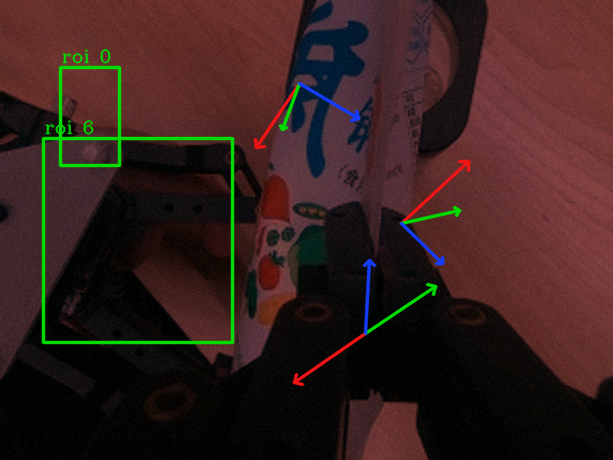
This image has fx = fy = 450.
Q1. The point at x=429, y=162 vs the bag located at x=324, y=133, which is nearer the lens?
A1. The bag located at x=324, y=133

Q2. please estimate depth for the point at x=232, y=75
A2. 26.9 cm

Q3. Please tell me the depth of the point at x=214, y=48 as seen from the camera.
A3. 27.0 cm

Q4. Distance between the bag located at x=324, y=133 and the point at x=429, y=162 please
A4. 12.6 cm

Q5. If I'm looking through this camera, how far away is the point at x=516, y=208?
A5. 24.8 cm

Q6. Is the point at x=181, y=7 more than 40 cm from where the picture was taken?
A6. No

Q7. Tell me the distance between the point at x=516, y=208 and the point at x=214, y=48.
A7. 20.0 cm

